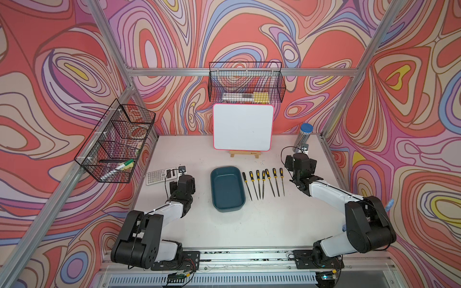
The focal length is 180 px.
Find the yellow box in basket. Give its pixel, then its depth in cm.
(259, 97), 83.4 cm
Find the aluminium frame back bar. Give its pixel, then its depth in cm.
(348, 72), 91.2 cm
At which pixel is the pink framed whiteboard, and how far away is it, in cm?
(236, 127), 102.6 cm
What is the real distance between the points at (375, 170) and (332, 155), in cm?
35.7
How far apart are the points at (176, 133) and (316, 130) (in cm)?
100.0
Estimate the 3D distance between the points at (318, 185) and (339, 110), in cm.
69.4
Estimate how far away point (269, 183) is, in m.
0.986
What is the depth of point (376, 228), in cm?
45.9
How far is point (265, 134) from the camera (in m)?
1.039
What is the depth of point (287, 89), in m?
1.018
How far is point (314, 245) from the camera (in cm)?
69.4
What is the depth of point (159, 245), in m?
0.473
